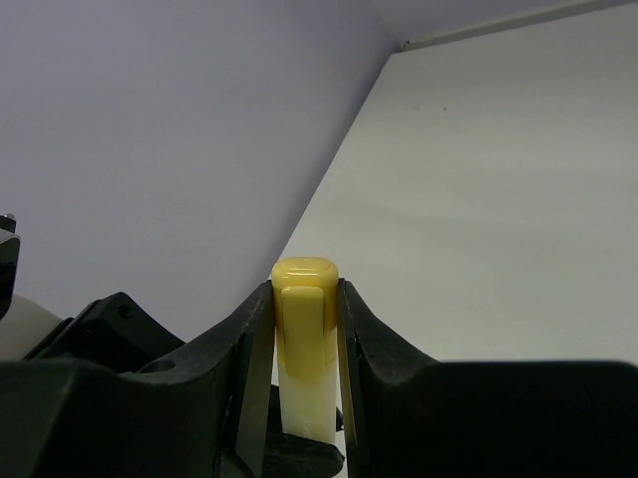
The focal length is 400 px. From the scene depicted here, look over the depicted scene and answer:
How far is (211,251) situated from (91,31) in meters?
0.31

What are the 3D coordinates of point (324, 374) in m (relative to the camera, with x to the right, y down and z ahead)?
(0.001, 0.052, 0.153)

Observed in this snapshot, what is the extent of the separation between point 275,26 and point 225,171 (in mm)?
225

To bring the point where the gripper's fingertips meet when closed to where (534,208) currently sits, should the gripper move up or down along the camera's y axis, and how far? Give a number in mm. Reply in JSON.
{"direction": "up", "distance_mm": 53}

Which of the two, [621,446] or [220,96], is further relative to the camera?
[220,96]

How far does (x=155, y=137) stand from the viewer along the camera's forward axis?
0.51 meters

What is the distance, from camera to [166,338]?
0.551 ft

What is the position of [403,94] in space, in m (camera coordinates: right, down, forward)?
(0.132, -0.238, 0.631)

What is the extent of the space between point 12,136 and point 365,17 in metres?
0.55

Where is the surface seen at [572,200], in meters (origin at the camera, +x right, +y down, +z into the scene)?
(0.244, -0.040, 0.379)

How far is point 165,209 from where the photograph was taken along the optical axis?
0.54 meters

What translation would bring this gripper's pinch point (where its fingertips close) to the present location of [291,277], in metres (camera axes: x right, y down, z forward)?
(-0.005, -0.007, -0.018)

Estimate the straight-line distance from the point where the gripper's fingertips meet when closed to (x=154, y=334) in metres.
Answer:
0.07

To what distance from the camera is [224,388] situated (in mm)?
69

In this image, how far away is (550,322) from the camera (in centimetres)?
34.3

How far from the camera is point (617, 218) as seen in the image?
346 millimetres

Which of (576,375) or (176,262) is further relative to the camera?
(176,262)

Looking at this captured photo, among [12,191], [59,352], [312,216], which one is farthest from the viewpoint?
[312,216]

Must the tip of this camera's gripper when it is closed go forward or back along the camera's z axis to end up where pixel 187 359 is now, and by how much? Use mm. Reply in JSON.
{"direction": "back", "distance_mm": 70}

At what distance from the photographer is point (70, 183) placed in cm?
46.2

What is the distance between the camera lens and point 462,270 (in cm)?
42.1

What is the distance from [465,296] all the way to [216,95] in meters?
0.41

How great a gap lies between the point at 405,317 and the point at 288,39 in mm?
439

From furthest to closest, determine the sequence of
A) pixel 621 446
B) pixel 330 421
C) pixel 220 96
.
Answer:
pixel 220 96, pixel 330 421, pixel 621 446

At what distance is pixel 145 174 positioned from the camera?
0.51 metres

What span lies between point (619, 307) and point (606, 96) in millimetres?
232

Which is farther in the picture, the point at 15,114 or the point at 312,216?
the point at 312,216
